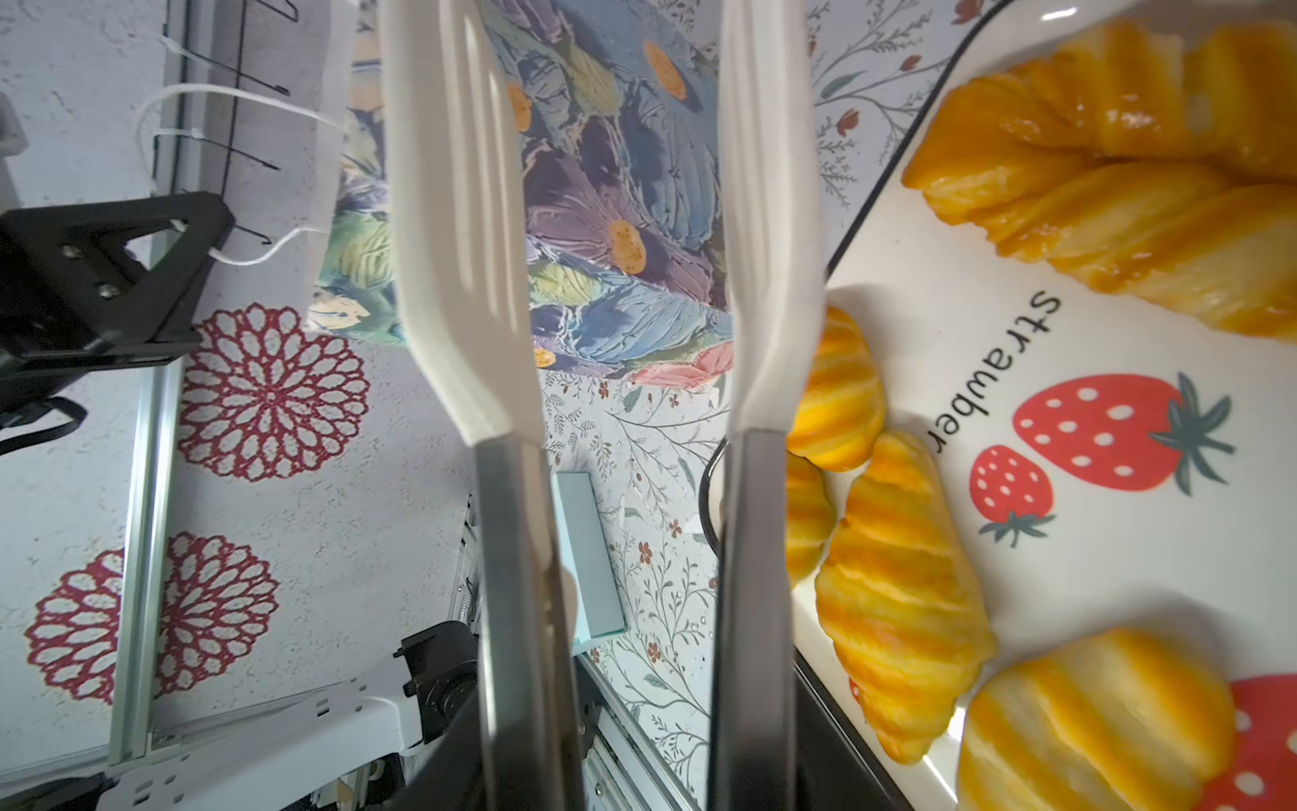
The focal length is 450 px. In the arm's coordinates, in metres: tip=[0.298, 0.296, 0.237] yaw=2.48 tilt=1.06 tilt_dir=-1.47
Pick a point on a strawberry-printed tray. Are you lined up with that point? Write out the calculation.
Strawberry-printed tray: pixel (1101, 420)
Where the gripper would land if lowered vertically: (949, 569)
Error right in the image ≈ 0.057 m
Error up in the image ≈ 0.060 m
Image right, in the arm's axes = (cos(yaw), sin(yaw)) = (cos(2.48), sin(2.48)) = (-0.789, 0.614)
Image up, in the arm's axes = (-sin(yaw), cos(yaw)) = (-0.614, -0.789)
Move = error right × image right + error up × image up = 0.057 × (-0.789, 0.614) + 0.060 × (-0.614, -0.789) = (-0.082, -0.012) m
Target = tip + move = (0.298, 0.296) + (-0.082, -0.012) = (0.216, 0.284) m
Length of the move = √((-0.082)² + (-0.012)²) = 0.083 m
Lined up (within 0.02 m)? 0.083 ≥ 0.02, so no
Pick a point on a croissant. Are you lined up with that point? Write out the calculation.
Croissant: pixel (898, 589)
Where the gripper would land if lowered vertically: (949, 569)
Error right in the image ≈ -0.017 m
Error up in the image ≈ -0.009 m
Image right, in the arm's axes = (cos(yaw), sin(yaw)) = (cos(2.48), sin(2.48)) = (-0.789, 0.614)
Image up, in the arm's axes = (-sin(yaw), cos(yaw)) = (-0.614, -0.789)
Move = error right × image right + error up × image up = -0.017 × (-0.789, 0.614) + (-0.009) × (-0.614, -0.789) = (0.019, -0.003) m
Target = tip + move = (0.298, 0.296) + (0.019, -0.003) = (0.317, 0.293) m
Length of the move = √(0.019² + (-0.003)²) = 0.019 m
Lined up (within 0.02 m)? 0.019 < 0.02, so yes
